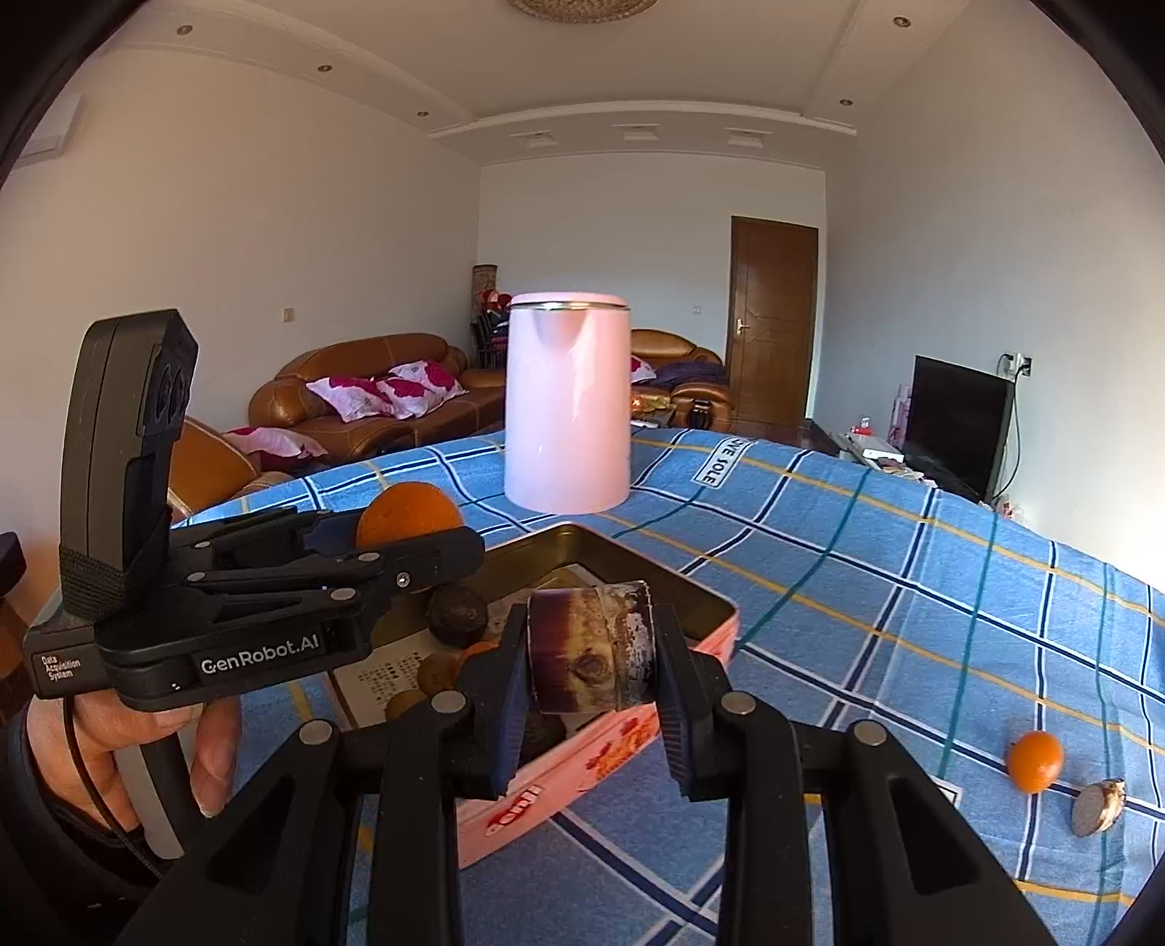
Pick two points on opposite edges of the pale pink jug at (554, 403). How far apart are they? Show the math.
True size ≈ 12.3 cm
Endpoints: (506, 403), (629, 403)
Size in pixels = 629 − 506 = 123 px
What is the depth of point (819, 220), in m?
3.315
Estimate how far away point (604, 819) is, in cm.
15.9
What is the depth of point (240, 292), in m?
1.775
